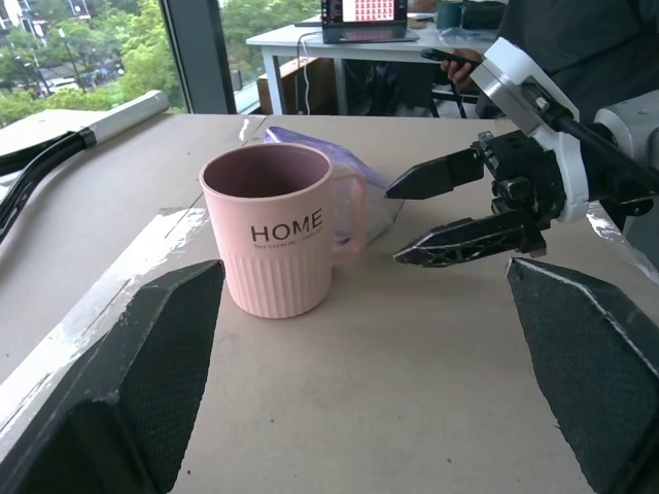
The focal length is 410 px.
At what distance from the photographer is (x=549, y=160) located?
0.229 m

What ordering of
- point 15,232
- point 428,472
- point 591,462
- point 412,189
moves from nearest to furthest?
point 591,462, point 428,472, point 412,189, point 15,232

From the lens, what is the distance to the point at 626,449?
6.3 centimetres

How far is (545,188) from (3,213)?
429 millimetres

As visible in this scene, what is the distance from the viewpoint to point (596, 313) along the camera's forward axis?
7.0 centimetres

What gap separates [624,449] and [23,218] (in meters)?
0.471

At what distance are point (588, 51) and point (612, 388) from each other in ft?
3.071

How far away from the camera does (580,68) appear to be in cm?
79.5

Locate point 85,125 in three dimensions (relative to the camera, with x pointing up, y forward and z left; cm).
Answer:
(15.9, 50.7, 30.9)

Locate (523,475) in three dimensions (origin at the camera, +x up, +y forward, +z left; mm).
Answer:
(-105, 187, -89)

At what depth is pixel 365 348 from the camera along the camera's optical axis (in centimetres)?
25.0

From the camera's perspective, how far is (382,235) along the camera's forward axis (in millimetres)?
338

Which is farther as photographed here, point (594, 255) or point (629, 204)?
point (594, 255)

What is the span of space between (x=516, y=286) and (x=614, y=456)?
0.042 meters

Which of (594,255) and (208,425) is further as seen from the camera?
(594,255)

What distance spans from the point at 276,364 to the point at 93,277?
174mm

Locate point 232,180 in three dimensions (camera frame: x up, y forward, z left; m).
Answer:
(0.047, 0.272, 0.066)

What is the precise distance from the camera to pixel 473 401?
0.218m

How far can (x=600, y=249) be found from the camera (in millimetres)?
323

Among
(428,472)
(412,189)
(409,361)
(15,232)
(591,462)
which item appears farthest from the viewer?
(15,232)

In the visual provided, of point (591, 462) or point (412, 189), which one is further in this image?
point (412, 189)

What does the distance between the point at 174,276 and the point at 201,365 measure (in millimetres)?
20

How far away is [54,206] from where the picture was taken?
1.316ft
